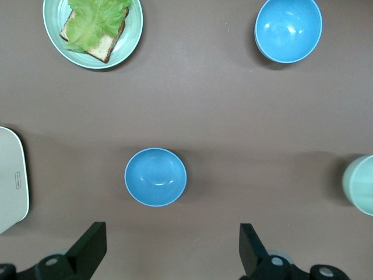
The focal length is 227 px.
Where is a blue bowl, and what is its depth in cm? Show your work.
Pixel: (155, 177)
Endpoints: (124, 177), (186, 177)
Size in pixels = 186 − 124 = 62 px
Physical size ≈ 13.9 cm
Distance = focal length × physical size / size in pixels = 227 × 13.9 / 62 = 50.9 cm
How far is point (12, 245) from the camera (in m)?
0.568
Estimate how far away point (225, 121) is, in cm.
52.5
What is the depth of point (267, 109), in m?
0.522
